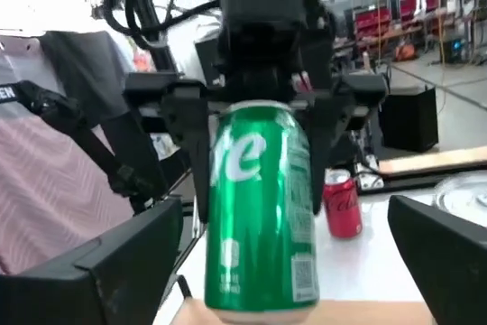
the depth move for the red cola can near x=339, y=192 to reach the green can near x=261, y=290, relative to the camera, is closer
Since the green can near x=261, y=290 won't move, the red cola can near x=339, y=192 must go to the left in the image to meet it.
